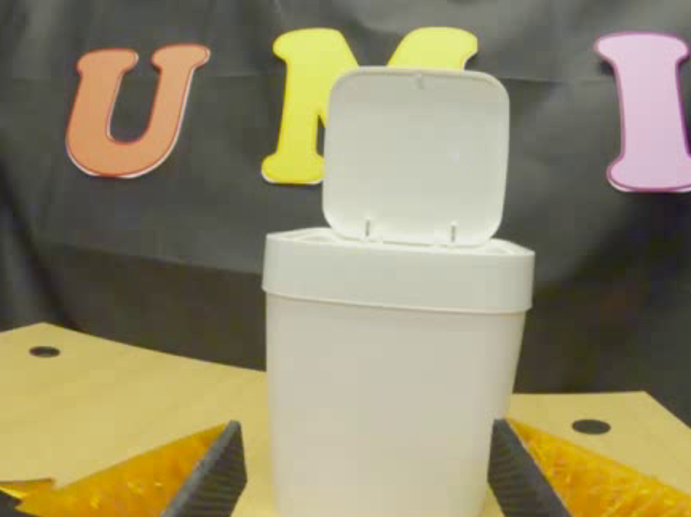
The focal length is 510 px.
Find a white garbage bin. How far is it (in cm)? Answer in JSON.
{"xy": [394, 383], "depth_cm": 34.8}
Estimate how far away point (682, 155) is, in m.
0.68
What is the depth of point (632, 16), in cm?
73.9
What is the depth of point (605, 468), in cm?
10.4
